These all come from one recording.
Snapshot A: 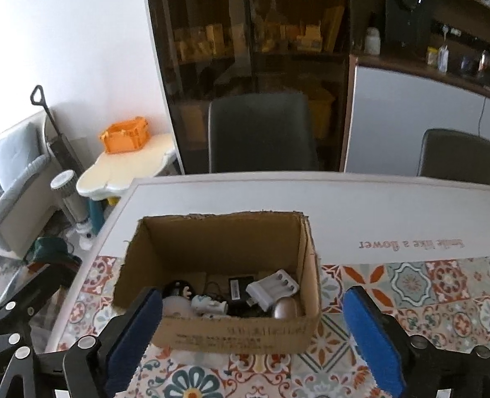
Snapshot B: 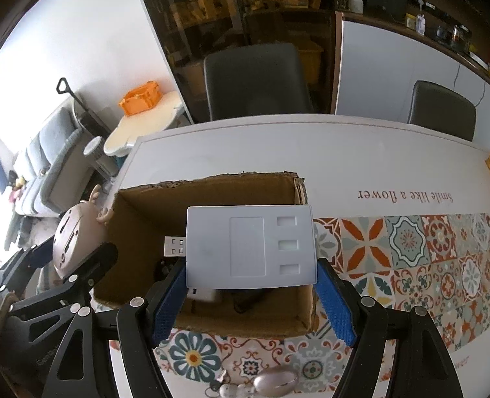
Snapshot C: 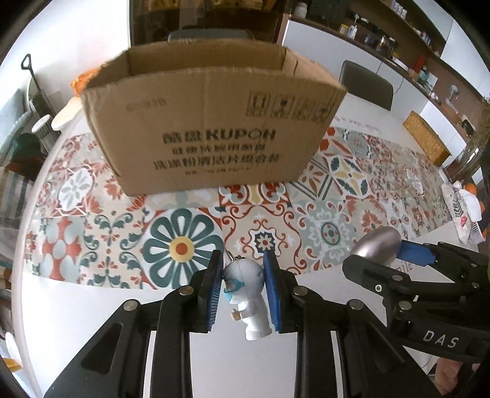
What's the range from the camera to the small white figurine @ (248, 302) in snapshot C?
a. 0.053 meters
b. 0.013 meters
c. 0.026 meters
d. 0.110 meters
d
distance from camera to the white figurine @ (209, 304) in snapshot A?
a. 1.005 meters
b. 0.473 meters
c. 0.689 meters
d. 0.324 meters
d
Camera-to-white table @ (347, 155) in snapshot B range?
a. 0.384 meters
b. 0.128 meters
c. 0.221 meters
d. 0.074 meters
a
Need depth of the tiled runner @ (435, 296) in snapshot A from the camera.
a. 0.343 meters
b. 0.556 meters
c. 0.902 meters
a
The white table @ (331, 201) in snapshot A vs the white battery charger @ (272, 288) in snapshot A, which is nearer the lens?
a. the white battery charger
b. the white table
a
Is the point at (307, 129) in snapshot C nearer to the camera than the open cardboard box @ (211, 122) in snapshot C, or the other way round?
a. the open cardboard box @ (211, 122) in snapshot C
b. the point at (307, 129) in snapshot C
a
